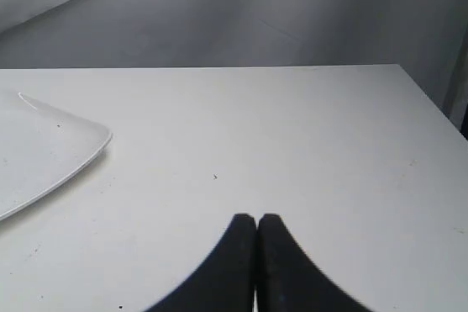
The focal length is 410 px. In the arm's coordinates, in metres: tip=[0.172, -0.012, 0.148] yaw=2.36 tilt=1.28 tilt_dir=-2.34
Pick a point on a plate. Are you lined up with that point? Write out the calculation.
Plate: pixel (34, 154)
Where the gripper would land if lowered vertically: below the picture
Gap right in the picture ~ -0.232 m
Gap up in the picture ~ 0.279 m
Picture right, in the arm's axes = (cos(yaw), sin(yaw)) = (cos(2.36), sin(2.36)) = (-0.710, 0.704)
Picture up, in the arm's axes = (-sin(yaw), cos(yaw)) = (-0.704, -0.710)
Move = gap right * picture right + gap up * picture up = -0.232 * (-0.710, 0.704) + 0.279 * (-0.704, -0.710) = (-0.032, -0.361) m
Target = tip + move = (0.172, -0.012) + (-0.032, -0.361) = (0.140, -0.373) m
Distance to move = sqrt((-0.032)**2 + (-0.361)**2) = 0.362 m
Lined up (within 0.02 m)? 0.362 >= 0.02, so no
